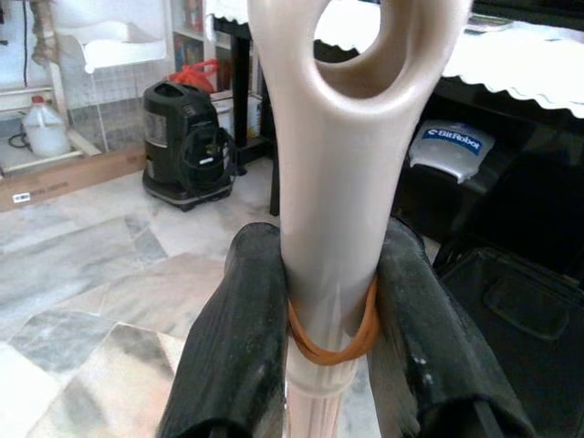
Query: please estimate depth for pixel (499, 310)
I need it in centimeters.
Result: 87.5cm
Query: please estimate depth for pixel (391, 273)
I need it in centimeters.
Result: 7.2cm
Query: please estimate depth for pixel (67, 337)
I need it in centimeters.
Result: 94.5cm
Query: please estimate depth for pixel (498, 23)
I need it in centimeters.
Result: 88.7cm
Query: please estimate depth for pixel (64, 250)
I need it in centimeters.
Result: 117.5cm
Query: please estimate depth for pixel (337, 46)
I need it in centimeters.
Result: 102.9cm
